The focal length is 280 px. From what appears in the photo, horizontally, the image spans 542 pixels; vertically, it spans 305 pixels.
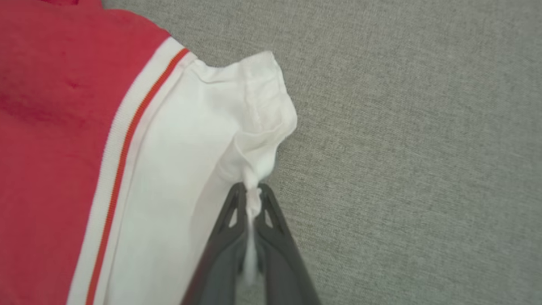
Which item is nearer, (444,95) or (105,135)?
(105,135)

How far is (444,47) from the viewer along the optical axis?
0.565ft

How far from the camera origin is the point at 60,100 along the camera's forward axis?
0.392 feet

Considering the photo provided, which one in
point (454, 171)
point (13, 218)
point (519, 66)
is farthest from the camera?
point (519, 66)

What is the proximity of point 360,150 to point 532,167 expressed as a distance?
95mm

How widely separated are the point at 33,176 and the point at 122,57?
7.2cm

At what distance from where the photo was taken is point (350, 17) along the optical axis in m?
0.171

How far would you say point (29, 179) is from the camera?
0.394 ft

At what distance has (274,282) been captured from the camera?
0.214 feet

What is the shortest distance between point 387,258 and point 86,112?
6.34 inches

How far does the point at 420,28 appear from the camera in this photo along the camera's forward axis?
174 mm

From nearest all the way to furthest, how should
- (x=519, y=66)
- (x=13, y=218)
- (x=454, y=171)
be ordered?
(x=13, y=218) → (x=454, y=171) → (x=519, y=66)

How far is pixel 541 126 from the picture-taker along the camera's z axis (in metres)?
0.166

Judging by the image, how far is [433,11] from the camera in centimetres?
17.9

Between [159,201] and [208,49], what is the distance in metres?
0.089

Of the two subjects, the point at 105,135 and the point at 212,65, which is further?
the point at 212,65

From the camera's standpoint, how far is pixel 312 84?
0.514ft

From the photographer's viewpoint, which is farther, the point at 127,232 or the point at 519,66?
the point at 519,66

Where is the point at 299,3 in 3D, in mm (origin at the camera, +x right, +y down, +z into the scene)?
(17, -88, 170)

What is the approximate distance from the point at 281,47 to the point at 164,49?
6.5 cm

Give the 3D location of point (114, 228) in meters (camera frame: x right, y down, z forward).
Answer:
(-0.073, 0.036, 0.121)

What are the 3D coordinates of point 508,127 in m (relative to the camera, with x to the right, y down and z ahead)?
(0.129, -0.013, 0.163)

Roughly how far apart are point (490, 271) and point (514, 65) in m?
0.119
